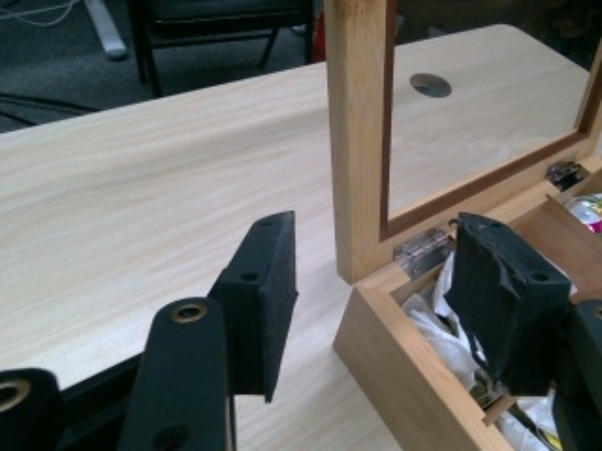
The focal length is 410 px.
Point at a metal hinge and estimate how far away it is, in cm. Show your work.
Location: (426, 248)
Endpoints: (416, 237), (434, 267)
Apparent size = √((434 - 416)² + (267 - 237)²) = 35 px
Physical size ≈ 1.9 cm
Distance from the camera = focal length · physical size / apparent size = 410 · 1.9 / 35 = 22.3 cm
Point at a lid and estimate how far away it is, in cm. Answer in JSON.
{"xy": [458, 117], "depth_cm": 20.5}
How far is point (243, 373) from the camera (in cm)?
7.8
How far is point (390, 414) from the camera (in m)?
0.22
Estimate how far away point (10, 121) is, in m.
1.18
